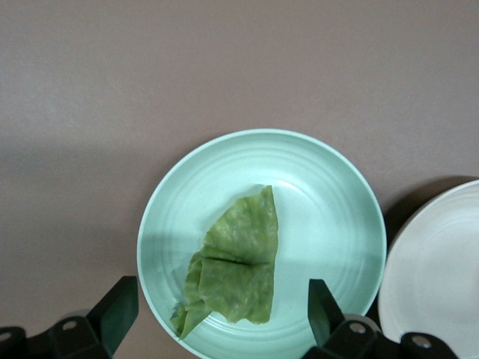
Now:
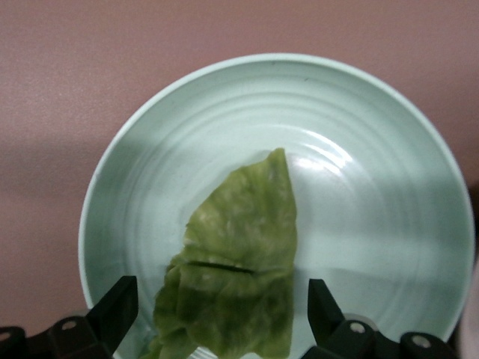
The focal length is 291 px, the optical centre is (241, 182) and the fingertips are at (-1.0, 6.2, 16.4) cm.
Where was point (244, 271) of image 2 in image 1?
[243, 264]
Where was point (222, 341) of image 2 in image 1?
[228, 308]
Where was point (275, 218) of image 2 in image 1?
[264, 229]
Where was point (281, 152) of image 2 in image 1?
[269, 188]
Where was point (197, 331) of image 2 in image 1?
[211, 302]
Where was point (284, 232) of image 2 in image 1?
[269, 239]
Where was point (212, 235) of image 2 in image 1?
[223, 240]
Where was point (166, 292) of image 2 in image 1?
[191, 276]
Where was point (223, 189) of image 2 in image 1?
[231, 210]
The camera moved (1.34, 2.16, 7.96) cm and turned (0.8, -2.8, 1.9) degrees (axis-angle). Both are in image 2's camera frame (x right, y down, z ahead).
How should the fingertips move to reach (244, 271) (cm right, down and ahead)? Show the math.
Match in image 1: (243, 264)
Lens distortion: small
Corrected for the turn = (243, 264) rotated by (-0.8, 2.8, -1.9) degrees = (260, 268)
Parallax in x = 260 - 244 = 16 px
Pixels from centre = 260 - 241 = 19 px
Depth = (focal length · move right - pixels from centre · move ahead) / parallax = (291 · 1.34 - 19 · 7.96) / 16 = (389.94 - 151.24) / 16 = 238.7 / 16 = 14.9 cm
Right of the camera = (x - centre x) · depth / focal length = (244 - 241) · 14.9 / 291 = 0.2 cm
Down from the camera = (y - centre y) · depth / focal length = (271 - 182) · 14.9 / 291 = 4.6 cm
Offset = (right, down, depth) - fingertips = (0.2, 4.6, 14.9) - (-1.0, 6.2, 16.4) = (1.2, -1.6, -1.5) cm
If I closed now, would that point be between the fingertips? maybe
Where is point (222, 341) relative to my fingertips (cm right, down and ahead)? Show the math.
Match in image 1: (228, 308)
Lens distortion: small
Corrected for the turn = (228, 308) rotated by (-0.8, 2.8, -1.9) degrees = (246, 313)
Parallax in y = 313 - 341 = -28 px
Pixels from centre = 313 - 182 = 131 px
Depth = (focal length · move down - pixels from centre · move ahead) / parallax = (291 · 2.16 - 131 · 7.96) / (-28) = (628.56 - 1042.76) / (-28) = -414.2 / (-28) = 14.8 cm
Right of the camera = (x - centre x) · depth / focal length = (222 - 241) · 14.8 / 291 = -1.0 cm
Down from the camera = (y - centre y) · depth / focal length = (341 - 182) · 14.8 / 291 = 8.1 cm
Offset = (right, down, depth) - fingertips = (-1.0, 8.1, 14.8) - (-1.0, 6.2, 16.4) = (0.0, 1.9, -1.6) cm
If I closed now, would that point be between the fingertips? maybe
